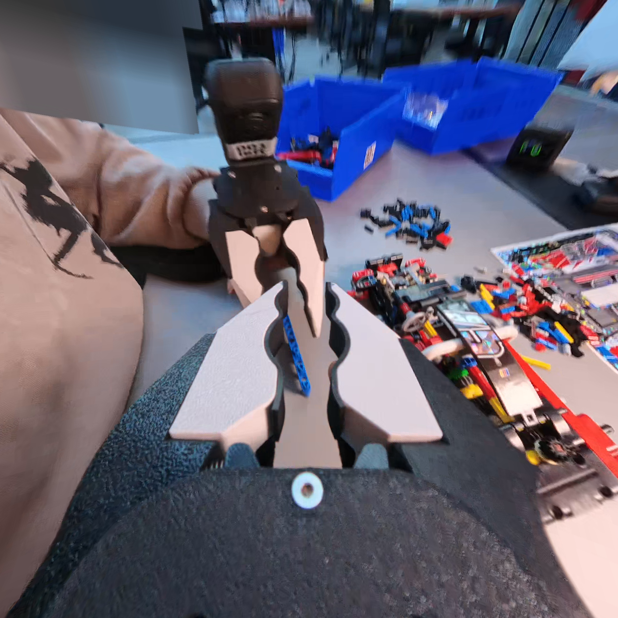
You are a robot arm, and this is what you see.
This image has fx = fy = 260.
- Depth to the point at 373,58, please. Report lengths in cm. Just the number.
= 283.3
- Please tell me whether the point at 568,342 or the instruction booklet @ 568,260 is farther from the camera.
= instruction booklet @ 568,260
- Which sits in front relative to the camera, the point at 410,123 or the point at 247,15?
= point at 410,123
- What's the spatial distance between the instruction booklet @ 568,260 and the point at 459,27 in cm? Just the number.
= 441.5
